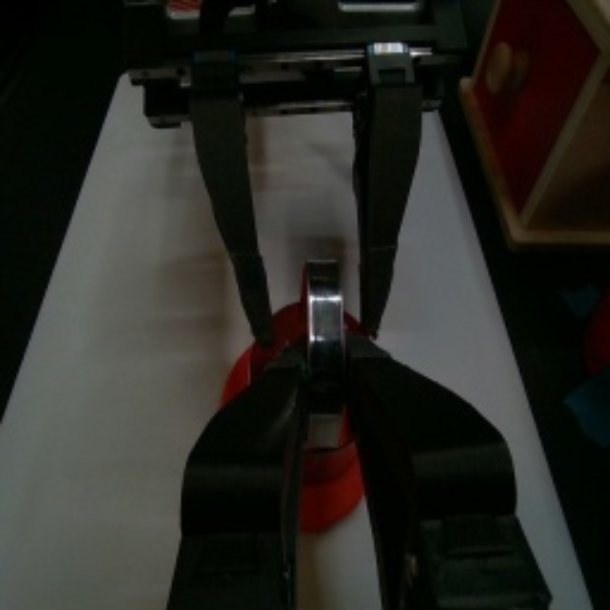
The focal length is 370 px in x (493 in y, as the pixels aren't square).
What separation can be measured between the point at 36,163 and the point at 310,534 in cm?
28.4

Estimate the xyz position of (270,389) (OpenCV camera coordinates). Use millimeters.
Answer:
(-8, 16, 98)

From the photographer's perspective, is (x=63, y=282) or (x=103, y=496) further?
(x=63, y=282)

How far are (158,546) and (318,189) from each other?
7.74 inches

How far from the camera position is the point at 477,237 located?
0.848 feet

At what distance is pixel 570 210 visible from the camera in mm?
245

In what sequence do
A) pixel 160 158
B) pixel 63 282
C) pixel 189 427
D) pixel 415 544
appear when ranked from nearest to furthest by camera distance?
1. pixel 415 544
2. pixel 189 427
3. pixel 63 282
4. pixel 160 158

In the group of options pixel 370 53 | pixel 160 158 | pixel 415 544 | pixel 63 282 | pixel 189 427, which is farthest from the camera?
pixel 160 158

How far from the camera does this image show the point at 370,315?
176 mm

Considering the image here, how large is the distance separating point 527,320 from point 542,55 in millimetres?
125

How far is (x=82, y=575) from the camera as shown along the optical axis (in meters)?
0.16

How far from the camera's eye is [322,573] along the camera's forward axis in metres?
0.16

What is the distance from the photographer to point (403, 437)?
0.253 ft

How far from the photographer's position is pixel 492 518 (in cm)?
7.1

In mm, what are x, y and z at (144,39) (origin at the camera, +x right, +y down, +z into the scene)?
(-61, -76, 141)

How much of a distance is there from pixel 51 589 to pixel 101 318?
0.11m

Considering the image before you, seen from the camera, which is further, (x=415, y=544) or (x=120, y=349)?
(x=120, y=349)

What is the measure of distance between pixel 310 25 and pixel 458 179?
0.18 meters

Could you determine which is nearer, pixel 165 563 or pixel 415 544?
pixel 415 544

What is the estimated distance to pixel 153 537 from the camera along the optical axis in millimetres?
165

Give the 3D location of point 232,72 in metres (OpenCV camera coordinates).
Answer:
(-0.027, -0.067, 0.143)

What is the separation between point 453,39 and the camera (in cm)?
15.1

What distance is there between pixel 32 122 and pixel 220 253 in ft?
0.66
